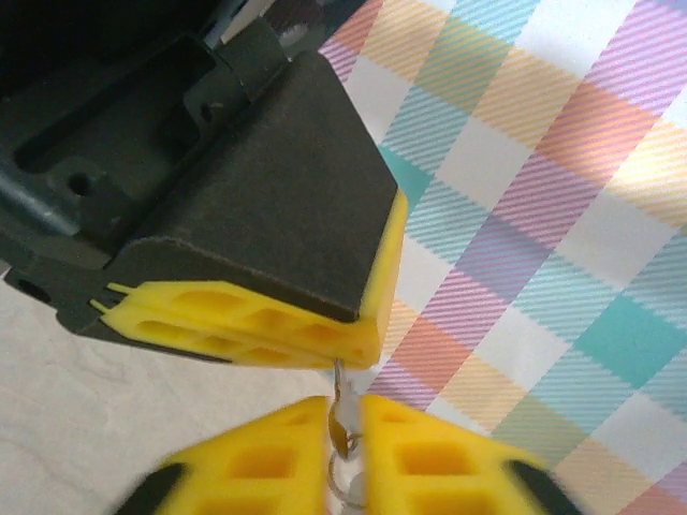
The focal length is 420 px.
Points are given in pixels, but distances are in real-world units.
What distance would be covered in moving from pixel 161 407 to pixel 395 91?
1.615ft

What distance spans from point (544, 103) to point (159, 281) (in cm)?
53.6

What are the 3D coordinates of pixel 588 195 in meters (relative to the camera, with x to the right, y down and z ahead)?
(0.293, -0.074, 0.490)

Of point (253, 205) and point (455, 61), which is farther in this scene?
point (455, 61)

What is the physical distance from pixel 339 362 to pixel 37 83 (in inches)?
2.83

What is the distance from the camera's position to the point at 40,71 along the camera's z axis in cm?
5.6

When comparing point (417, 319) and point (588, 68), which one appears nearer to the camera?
point (588, 68)

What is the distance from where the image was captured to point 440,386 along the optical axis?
617 millimetres

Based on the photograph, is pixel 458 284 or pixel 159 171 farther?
pixel 458 284

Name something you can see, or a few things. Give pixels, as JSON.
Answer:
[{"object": "key", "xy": [340, 400]}]

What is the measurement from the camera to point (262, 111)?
74mm

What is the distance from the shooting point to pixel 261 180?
6.7 centimetres

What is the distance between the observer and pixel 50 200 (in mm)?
52

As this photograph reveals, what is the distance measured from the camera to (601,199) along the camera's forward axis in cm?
48.5

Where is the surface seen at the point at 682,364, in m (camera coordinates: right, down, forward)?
(0.398, 0.122, 0.484)

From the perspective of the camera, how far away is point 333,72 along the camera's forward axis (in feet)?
0.29

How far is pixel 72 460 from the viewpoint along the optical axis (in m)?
0.40

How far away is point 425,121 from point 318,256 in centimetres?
52.9
